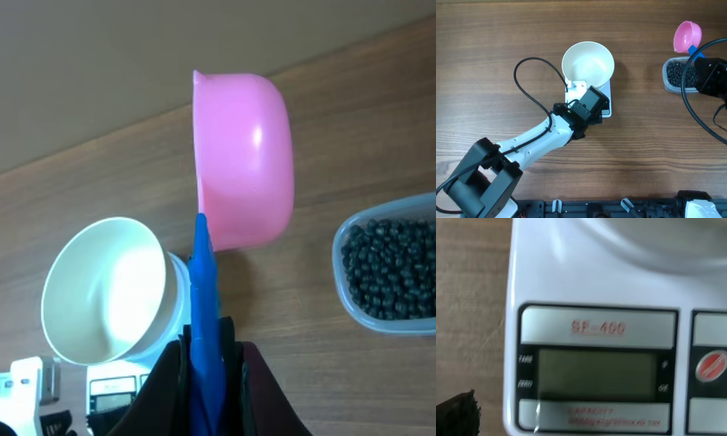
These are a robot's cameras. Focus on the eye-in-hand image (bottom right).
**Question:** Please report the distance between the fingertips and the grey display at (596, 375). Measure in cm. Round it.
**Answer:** Approximately 3 centimeters.

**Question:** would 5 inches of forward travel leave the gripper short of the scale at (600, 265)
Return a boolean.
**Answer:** false

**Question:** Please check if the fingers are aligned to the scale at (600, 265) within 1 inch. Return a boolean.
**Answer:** false

